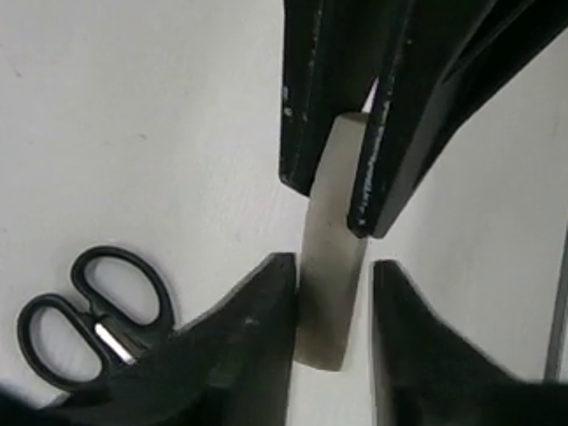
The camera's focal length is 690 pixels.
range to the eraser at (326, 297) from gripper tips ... 0.01 metres
